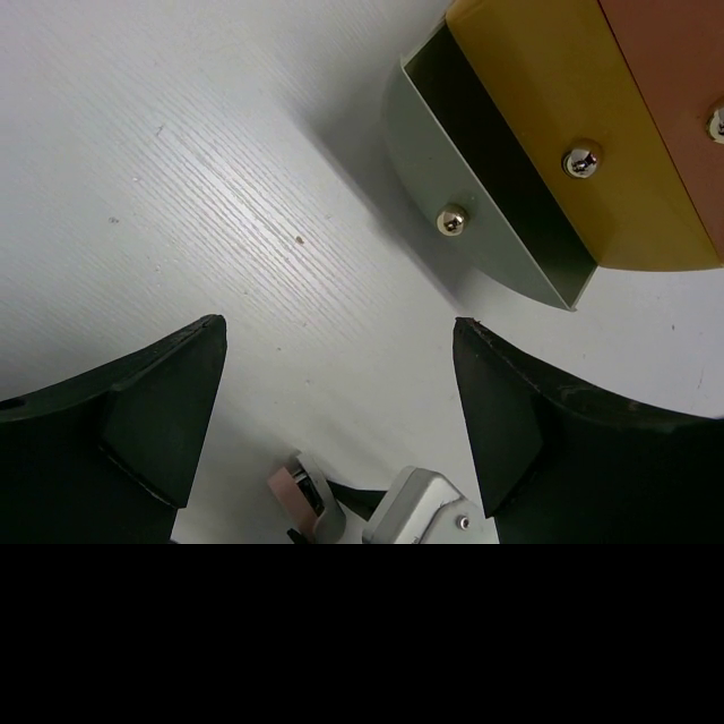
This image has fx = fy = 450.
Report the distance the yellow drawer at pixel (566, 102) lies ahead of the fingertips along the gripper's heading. 15.2 centimetres
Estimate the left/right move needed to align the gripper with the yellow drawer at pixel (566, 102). Right by 12.4 centimetres
